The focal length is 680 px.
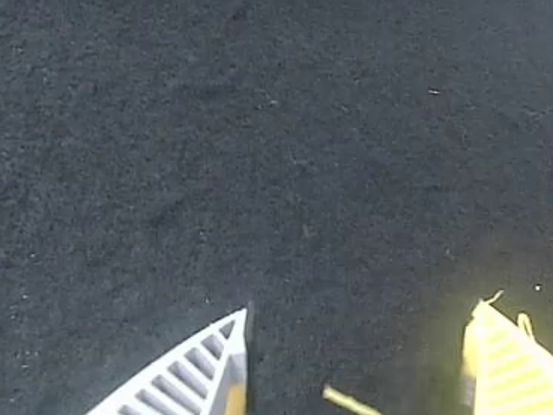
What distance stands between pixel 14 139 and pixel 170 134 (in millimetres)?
50

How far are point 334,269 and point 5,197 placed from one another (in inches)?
4.18

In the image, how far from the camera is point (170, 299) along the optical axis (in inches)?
8.26

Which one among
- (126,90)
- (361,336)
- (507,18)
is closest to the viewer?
(361,336)

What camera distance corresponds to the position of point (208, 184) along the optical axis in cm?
23.5

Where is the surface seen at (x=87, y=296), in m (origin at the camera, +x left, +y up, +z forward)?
(0.055, -0.026, 0.207)

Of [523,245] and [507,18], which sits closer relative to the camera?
[523,245]

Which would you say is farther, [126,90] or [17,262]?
[126,90]

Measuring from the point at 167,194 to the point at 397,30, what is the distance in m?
0.129

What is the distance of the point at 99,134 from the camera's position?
0.240 metres

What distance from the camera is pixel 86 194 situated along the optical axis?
0.226 metres

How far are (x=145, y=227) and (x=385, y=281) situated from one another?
0.080 m

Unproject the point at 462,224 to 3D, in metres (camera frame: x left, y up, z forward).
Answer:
(-0.066, -0.006, 0.239)

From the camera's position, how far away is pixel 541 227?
0.797 ft

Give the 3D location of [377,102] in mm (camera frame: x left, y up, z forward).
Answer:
(-40, 41, 266)

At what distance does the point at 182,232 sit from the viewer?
0.223 m

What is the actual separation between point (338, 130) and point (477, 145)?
0.055 meters

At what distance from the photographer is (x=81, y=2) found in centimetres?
27.4

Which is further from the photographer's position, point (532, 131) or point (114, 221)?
point (532, 131)

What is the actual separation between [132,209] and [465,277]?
112 millimetres

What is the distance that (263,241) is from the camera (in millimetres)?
225

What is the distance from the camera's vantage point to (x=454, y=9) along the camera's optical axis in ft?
0.996

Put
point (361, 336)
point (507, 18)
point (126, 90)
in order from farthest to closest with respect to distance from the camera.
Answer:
point (507, 18), point (126, 90), point (361, 336)
